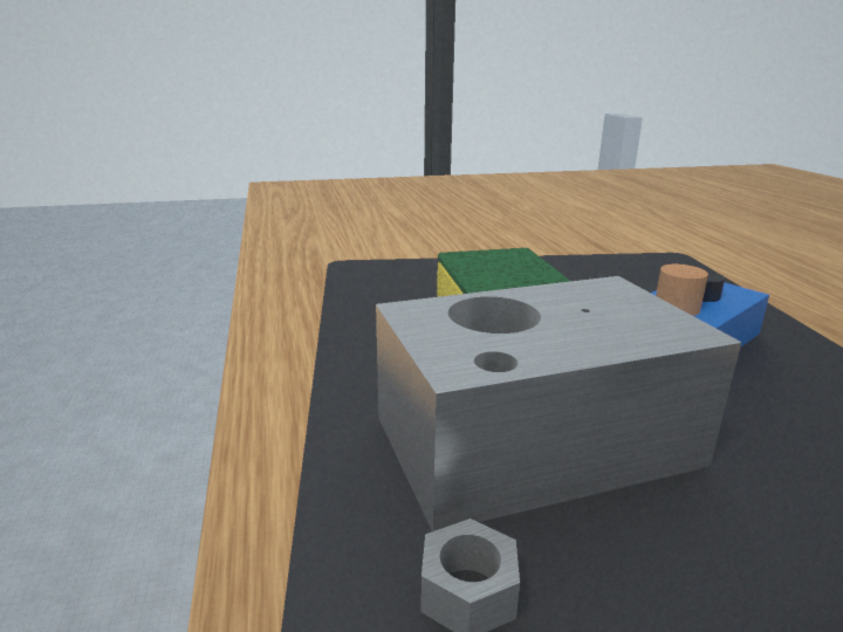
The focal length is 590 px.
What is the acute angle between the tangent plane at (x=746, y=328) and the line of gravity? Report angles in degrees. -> 0
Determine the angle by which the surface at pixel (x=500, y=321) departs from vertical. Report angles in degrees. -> 0
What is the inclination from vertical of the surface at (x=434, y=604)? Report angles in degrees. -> 0
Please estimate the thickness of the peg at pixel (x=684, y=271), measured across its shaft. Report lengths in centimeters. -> 2.7
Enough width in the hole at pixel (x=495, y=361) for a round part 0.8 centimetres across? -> Yes.
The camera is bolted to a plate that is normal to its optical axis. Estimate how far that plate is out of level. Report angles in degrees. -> 66
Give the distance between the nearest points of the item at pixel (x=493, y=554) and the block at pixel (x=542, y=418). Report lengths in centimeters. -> 1.4
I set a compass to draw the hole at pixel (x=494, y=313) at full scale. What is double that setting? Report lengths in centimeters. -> 4.3
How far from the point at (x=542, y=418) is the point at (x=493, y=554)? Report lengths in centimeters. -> 5.3
